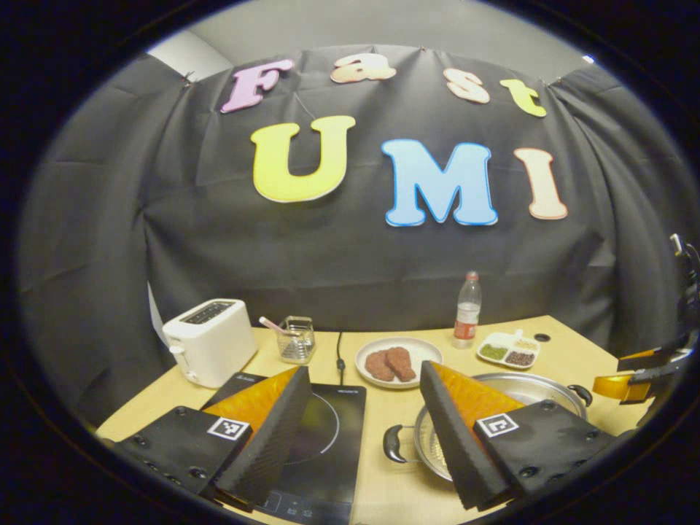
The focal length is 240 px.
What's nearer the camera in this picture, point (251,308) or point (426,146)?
Point (426,146).
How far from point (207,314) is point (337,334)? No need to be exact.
411 mm.
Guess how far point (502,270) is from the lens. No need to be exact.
674 mm.
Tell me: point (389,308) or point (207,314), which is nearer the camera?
Point (207,314).
